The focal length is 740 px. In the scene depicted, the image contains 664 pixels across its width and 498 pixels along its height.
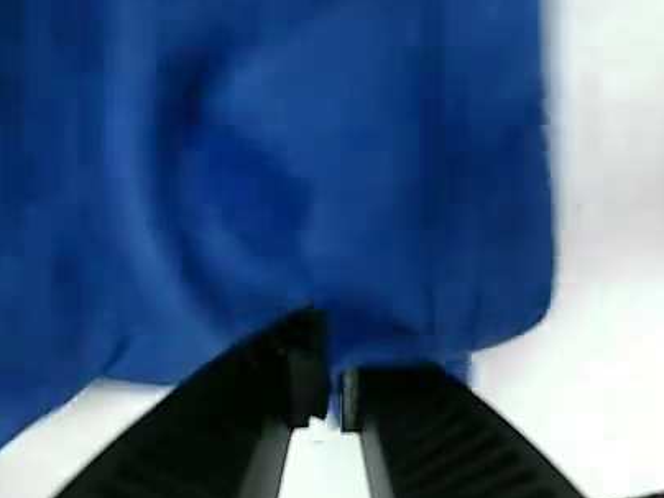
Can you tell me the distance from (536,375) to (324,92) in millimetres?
104

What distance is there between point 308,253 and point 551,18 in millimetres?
68

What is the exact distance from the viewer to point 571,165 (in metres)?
0.16

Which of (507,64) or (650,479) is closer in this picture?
(507,64)

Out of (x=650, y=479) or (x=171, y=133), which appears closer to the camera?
(x=171, y=133)

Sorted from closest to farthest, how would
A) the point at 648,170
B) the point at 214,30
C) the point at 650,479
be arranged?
the point at 214,30, the point at 648,170, the point at 650,479

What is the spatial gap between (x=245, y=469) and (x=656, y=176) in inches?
4.45

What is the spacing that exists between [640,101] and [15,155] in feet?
0.41

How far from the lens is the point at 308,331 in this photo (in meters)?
0.13

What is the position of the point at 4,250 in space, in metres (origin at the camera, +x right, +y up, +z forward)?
(-0.068, 0.000, 0.158)

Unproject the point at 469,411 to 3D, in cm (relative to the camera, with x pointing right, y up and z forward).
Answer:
(2.0, -2.4, 10.9)

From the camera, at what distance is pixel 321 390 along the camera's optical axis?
12.6cm

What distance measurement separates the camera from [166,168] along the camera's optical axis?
148mm

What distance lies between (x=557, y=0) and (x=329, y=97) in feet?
0.15

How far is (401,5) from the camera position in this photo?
130 millimetres

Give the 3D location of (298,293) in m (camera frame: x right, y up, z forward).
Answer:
(-0.007, -0.010, 0.165)

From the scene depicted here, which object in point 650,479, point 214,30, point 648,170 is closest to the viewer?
point 214,30

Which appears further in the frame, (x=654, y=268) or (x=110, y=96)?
(x=654, y=268)

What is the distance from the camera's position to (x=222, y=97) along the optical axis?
0.462 feet

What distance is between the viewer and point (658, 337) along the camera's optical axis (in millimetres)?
193

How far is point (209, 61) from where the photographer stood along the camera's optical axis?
137 mm

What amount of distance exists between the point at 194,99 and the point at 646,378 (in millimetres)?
144

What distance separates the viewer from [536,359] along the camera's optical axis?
0.20 metres
